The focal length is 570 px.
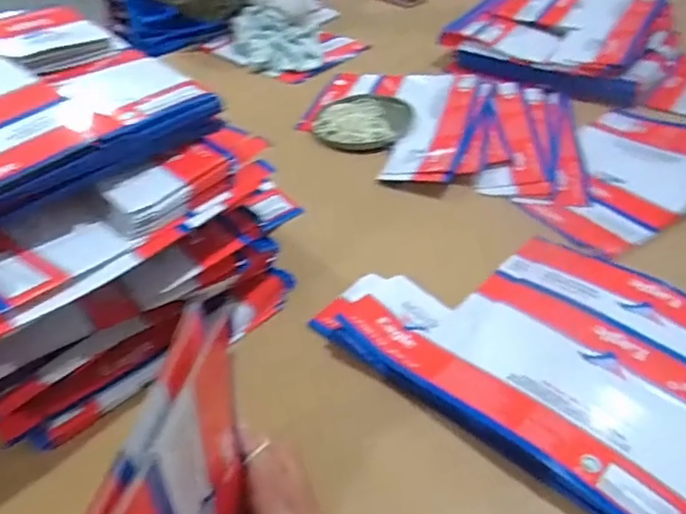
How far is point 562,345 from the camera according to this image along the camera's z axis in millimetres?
559

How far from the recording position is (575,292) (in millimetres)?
615

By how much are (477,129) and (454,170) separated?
0.408 feet

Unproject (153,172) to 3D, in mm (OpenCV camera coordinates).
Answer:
(-165, -74, 503)

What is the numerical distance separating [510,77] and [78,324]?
2.833 ft

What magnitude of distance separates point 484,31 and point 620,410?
0.79 metres

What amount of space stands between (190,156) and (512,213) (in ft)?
1.40

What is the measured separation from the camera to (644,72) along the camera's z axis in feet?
3.30

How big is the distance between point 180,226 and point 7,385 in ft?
0.62

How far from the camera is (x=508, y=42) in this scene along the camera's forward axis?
1.05 meters

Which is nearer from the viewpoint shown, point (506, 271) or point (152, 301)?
point (152, 301)

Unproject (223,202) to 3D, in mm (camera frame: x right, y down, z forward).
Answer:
(-109, -51, 525)

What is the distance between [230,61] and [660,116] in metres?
0.78

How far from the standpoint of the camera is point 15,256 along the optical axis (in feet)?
1.50

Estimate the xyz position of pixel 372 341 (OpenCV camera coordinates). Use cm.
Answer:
(3.1, 8.5, 57.8)

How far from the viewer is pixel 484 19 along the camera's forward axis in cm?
112.6

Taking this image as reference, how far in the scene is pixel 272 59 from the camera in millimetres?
1123

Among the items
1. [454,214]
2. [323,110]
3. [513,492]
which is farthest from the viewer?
[323,110]

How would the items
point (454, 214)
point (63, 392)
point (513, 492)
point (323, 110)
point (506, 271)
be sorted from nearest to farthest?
1. point (513, 492)
2. point (63, 392)
3. point (506, 271)
4. point (454, 214)
5. point (323, 110)

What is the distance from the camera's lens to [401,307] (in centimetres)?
61.0

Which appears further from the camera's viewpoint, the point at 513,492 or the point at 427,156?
the point at 427,156

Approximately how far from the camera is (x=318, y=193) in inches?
33.41
